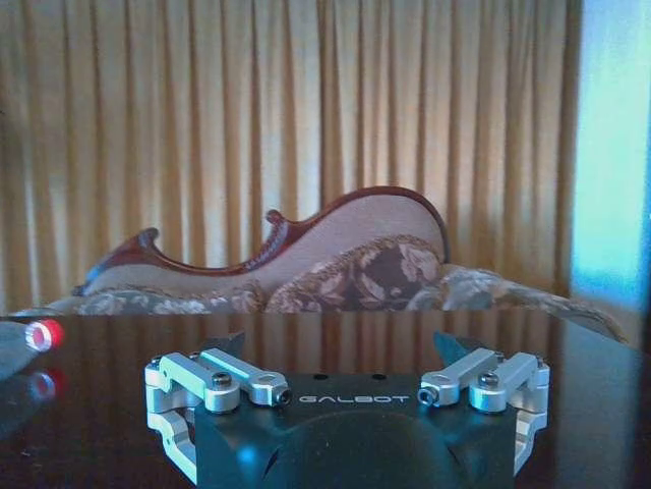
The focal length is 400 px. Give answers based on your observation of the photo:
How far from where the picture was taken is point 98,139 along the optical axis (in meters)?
2.243

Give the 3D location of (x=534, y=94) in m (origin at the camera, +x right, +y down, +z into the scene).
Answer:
(1.295, -0.930, 2.396)

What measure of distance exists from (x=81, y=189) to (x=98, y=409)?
2300 mm

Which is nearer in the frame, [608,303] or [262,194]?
[608,303]

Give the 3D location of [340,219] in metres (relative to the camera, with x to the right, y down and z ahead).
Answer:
(0.087, -0.127, 1.814)

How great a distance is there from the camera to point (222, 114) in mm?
2270

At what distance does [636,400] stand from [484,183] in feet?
7.402

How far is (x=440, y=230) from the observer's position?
6.033 ft

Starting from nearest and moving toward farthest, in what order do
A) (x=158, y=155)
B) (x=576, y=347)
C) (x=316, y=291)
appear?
(x=576, y=347) → (x=316, y=291) → (x=158, y=155)

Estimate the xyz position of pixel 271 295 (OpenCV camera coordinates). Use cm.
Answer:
(-21.4, 20.6, 170.1)

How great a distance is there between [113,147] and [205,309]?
1297mm

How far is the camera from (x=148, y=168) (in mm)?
2274

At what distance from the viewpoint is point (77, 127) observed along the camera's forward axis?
2.230 meters

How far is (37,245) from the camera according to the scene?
226.6 centimetres

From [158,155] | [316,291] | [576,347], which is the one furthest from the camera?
[158,155]

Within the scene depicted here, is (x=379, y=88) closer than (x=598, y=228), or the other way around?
(x=598, y=228)

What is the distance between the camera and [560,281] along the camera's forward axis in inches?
96.61

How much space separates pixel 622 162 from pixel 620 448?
6.098 ft

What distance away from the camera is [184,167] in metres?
2.286

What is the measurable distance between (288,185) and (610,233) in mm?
1621

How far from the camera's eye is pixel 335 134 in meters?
2.344

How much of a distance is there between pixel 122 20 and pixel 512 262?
2.678 meters
